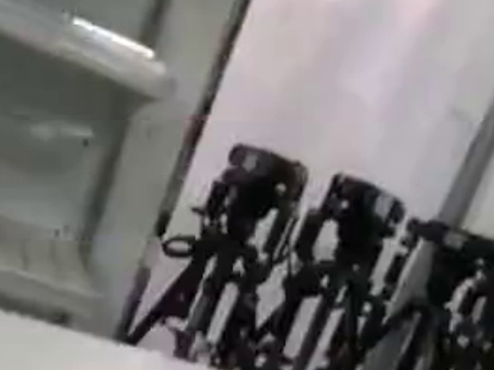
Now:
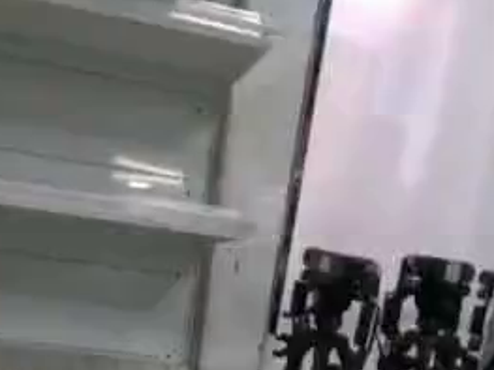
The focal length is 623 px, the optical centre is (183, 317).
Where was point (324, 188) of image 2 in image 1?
[270, 93]
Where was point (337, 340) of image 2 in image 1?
[245, 249]
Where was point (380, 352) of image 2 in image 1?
[288, 271]
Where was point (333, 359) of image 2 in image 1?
[237, 268]
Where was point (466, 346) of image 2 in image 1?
[378, 294]
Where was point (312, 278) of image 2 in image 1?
[233, 178]
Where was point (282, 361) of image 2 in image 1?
[180, 263]
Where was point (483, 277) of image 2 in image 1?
[412, 224]
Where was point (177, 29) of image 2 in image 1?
out of view
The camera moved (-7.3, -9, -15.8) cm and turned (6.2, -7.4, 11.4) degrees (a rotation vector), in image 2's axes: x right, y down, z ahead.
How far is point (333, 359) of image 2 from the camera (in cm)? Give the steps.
In image 1: (237, 268)
Lens distortion: small
Corrected for the turn = (237, 268) rotated by (-6.2, 7.4, -11.4) degrees = (314, 317)
Parallax in y = 317 - 359 = -42 px
Pixels from centre = 317 - 317 = 0 px
Depth = (focal length × move down - pixels from centre × move ahead) / parallax = (623 × (-9) - 0 × (-15.8)) / (-42) = (-5607 - 0) / (-42) = -5607 / (-42) = 133.5 cm
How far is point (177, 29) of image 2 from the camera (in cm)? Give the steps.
In image 1: out of view, so can't triangulate
Estimated depth ≈ 104.7 cm
